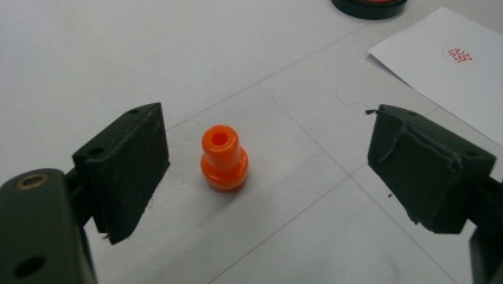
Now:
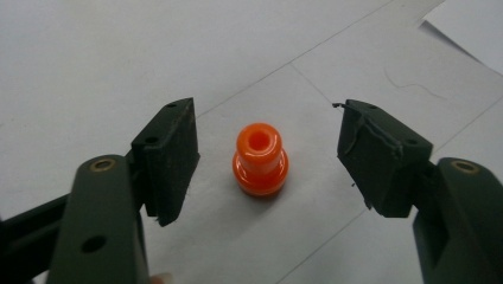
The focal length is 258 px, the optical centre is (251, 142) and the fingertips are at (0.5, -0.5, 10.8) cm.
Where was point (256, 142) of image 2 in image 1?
[217, 139]
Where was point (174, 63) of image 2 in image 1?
[159, 80]
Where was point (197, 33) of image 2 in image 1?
[180, 56]
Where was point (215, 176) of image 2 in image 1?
[186, 175]
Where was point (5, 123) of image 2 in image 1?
[2, 126]
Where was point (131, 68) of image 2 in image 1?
[119, 83]
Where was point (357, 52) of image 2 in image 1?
[314, 76]
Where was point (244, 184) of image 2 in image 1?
[210, 178]
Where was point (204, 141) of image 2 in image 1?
[179, 145]
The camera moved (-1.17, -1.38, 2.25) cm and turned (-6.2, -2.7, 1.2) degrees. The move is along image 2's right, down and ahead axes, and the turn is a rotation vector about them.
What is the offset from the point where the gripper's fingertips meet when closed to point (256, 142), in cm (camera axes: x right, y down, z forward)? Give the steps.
In image 1: (217, 139)
Lens distortion: small
With the camera's turn undone = (217, 139) rotated by (6.2, 2.7, -1.2) degrees = (229, 112)
Parallax in y = 112 − 142 = -30 px
Pixels from centre = 112 − 142 = -30 px
Depth = (focal length × move down − pixels from centre × move ahead) ÷ parallax = (258 × (-1.38) − (-30) × 2.25) ÷ (-30) = (-356.04 − (-67.5)) ÷ (-30) = -288.54 ÷ (-30) = 9.6 cm
Right of the camera = (x − centre x) × depth ÷ focal length = (256 − 251) × 9.6 ÷ 258 = 0.2 cm
Down from the camera = (y − centre y) × depth ÷ focal length = (142 − 142) × 9.6 ÷ 258 = 0.0 cm
Offset = (right, down, depth) − fingertips = (0.2, 0.0, 9.6) − (0.5, -0.5, 10.8) = (-0.3, 0.5, -1.2) cm
Between the fingers? yes
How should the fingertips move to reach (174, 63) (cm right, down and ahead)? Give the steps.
In image 1: (159, 80)
Lens distortion: small
With the camera's turn undone = (159, 80) rotated by (6.2, 2.7, -1.2) degrees = (168, 53)
Parallax in y = 53 − 63 = -10 px
Pixels from centre = 53 − 142 = -89 px
Depth = (focal length × move down − pixels from centre × move ahead) ÷ parallax = (258 × (-1.38) − (-89) × 2.25) ÷ (-10) = (-356.04 − (-200.25)) ÷ (-10) = -155.79 ÷ (-10) = 15.6 cm
Right of the camera = (x − centre x) × depth ÷ focal length = (174 − 251) × 15.6 ÷ 258 = -4.7 cm
Down from the camera = (y − centre y) × depth ÷ focal length = (63 − 142) × 15.6 ÷ 258 = -4.8 cm
Offset = (right, down, depth) − fingertips = (-4.7, -4.8, 15.6) − (0.5, -0.5, 10.8) = (-5.2, -4.3, 4.8) cm
Between the fingers? no
